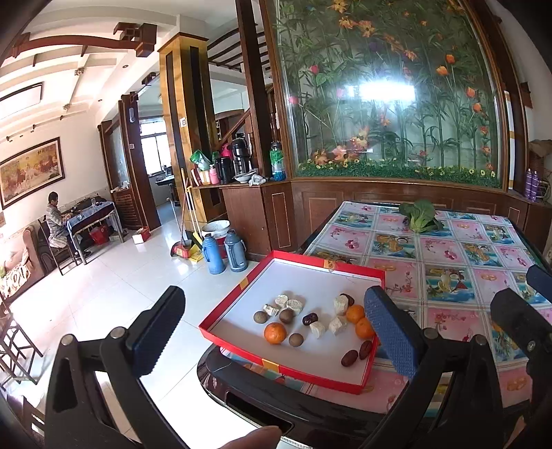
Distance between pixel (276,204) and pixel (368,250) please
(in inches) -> Around 48.1 in.
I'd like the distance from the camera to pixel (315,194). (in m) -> About 1.596 m from the camera.
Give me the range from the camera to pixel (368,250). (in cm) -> That's 51.7 cm.
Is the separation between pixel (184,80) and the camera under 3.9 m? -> Yes.
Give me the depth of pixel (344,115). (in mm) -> Depth: 1316 mm.
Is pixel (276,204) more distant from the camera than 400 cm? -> No.
